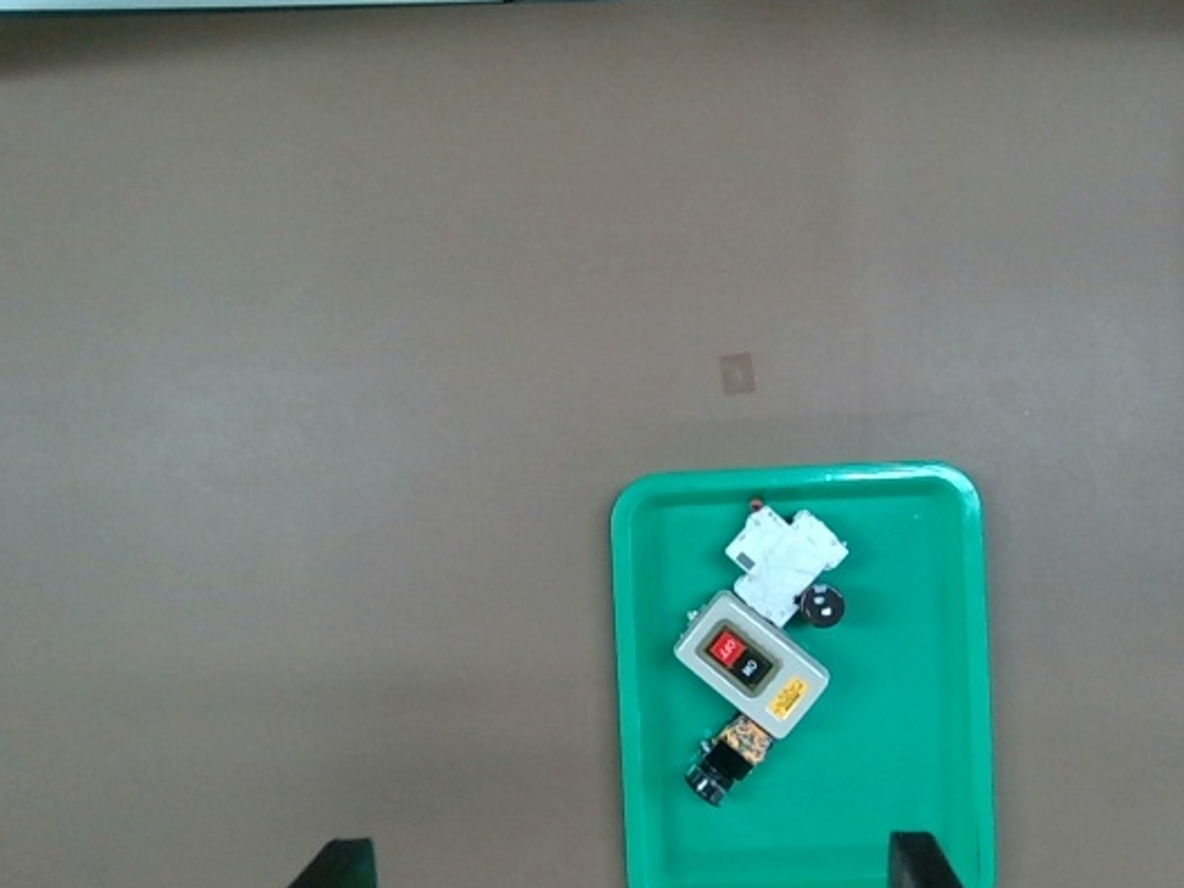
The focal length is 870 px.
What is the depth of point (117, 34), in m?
0.649
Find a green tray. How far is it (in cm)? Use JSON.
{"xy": [891, 754], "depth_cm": 64.2}
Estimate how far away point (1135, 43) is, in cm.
62.9
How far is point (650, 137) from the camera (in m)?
0.639
